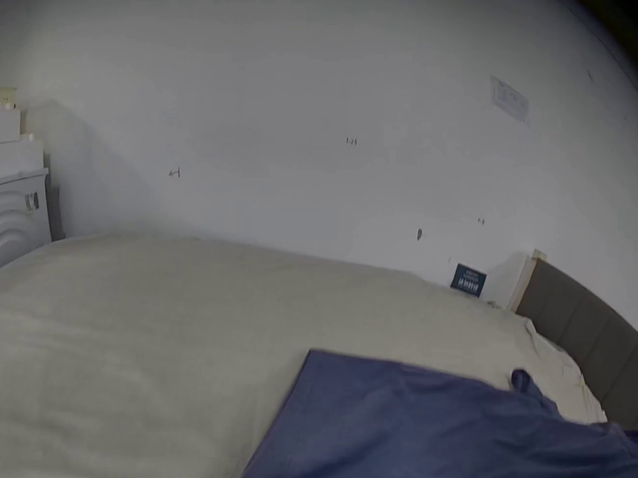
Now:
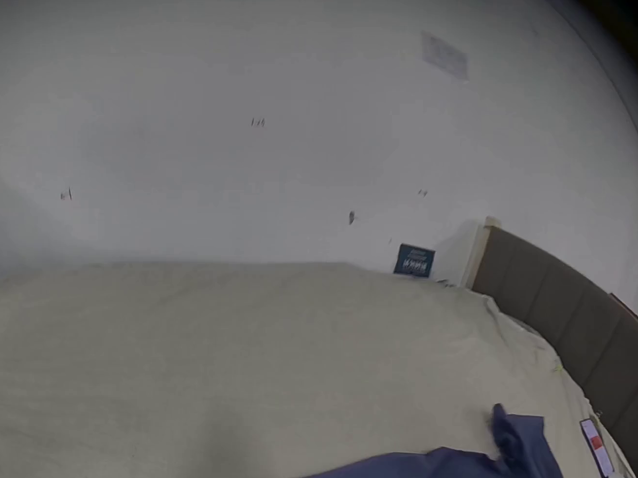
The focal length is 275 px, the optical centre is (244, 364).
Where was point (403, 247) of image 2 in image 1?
[460, 267]
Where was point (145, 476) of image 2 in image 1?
[282, 369]
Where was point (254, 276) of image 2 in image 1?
[338, 268]
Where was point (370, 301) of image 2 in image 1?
[430, 302]
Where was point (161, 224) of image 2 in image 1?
[259, 214]
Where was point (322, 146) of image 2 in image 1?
[401, 170]
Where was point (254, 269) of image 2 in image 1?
[337, 263]
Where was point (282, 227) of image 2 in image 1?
[361, 233]
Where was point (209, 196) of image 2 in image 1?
[304, 197]
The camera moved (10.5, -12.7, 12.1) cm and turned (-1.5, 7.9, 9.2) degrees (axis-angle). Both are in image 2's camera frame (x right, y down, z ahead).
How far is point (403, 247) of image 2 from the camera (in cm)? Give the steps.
In image 1: (460, 267)
Lens distortion: too large to triangulate
Depth by eye ≈ 87.1 cm
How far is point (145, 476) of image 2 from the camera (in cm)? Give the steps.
In image 1: (282, 369)
Lens distortion: too large to triangulate
Depth by eye ≈ 26.5 cm
